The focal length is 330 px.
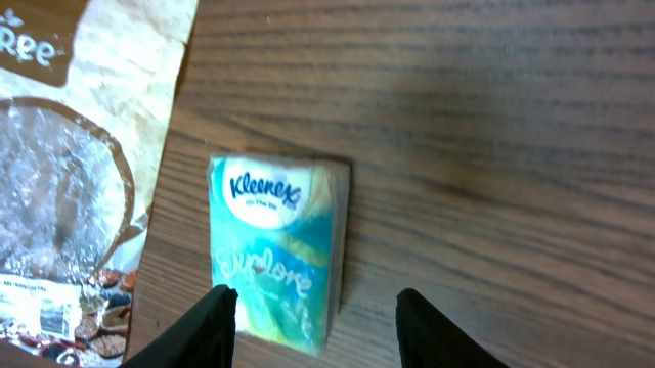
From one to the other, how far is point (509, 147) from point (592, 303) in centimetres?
6.4

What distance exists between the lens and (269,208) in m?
0.121

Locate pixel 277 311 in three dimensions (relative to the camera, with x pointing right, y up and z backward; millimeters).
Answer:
(-18, -50, -128)

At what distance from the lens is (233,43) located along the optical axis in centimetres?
14.6

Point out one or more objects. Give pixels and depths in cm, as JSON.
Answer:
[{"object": "tissue pack", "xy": [275, 245], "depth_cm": 12.3}]

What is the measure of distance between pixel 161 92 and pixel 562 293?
0.187 meters

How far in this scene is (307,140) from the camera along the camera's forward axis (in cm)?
14.3

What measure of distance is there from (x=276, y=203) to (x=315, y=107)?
4.5cm

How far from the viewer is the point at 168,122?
0.538 ft

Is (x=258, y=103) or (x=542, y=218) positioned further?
(x=258, y=103)

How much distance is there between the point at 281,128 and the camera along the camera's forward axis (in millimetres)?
145

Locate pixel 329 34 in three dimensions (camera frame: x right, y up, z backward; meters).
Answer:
(0.002, 0.059, -0.132)

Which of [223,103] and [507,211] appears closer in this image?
[507,211]

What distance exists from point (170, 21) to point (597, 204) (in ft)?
0.607

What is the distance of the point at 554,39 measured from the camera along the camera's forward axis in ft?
0.356

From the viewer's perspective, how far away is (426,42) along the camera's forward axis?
4.77 inches

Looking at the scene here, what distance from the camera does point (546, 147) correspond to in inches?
4.52

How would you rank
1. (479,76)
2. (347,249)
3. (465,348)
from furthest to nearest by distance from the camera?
(347,249), (479,76), (465,348)
